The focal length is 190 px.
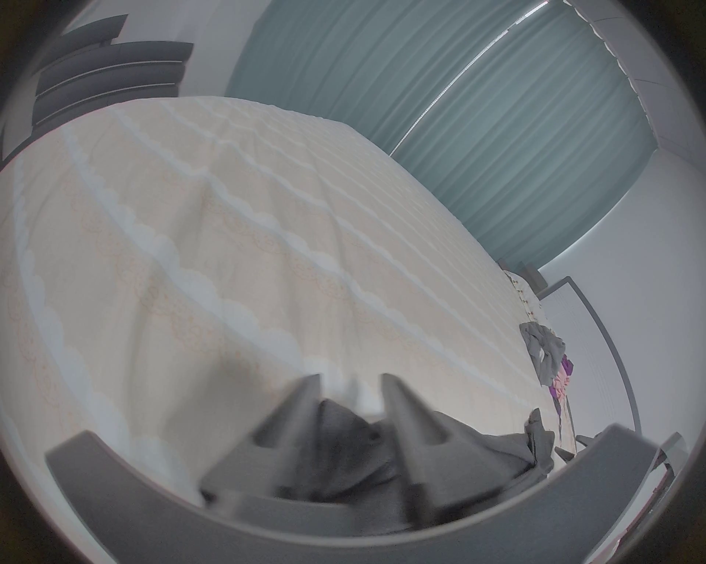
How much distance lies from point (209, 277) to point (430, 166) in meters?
1.521

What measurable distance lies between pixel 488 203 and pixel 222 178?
168.7 cm

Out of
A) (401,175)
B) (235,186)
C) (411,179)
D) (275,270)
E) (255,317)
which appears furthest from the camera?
(411,179)

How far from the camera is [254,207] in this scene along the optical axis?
14.5cm

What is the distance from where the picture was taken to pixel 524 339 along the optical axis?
50.2 cm

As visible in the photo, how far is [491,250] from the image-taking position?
146.8 centimetres

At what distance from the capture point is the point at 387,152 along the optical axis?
120.1 centimetres

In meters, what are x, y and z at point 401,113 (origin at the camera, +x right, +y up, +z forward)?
(0.341, 1.150, 1.004)

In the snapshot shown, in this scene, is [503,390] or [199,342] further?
[503,390]

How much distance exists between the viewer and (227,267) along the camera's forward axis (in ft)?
0.341

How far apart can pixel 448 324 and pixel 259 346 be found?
0.219 meters

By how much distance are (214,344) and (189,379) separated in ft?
0.068

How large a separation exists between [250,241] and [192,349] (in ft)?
0.265

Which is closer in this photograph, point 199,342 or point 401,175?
point 199,342

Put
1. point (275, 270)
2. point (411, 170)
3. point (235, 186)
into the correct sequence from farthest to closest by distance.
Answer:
point (411, 170) > point (235, 186) > point (275, 270)

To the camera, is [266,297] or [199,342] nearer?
[199,342]

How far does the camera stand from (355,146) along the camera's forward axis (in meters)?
0.574

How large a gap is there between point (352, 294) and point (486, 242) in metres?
1.774

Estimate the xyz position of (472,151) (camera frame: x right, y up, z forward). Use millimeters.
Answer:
(850, 923, 1024)

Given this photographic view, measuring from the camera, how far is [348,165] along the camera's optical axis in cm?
36.6

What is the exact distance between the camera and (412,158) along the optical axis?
46.59 inches

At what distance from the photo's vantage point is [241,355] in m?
0.084

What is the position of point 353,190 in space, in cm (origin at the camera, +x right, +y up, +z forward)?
(0.5, 15.0, 29.1)
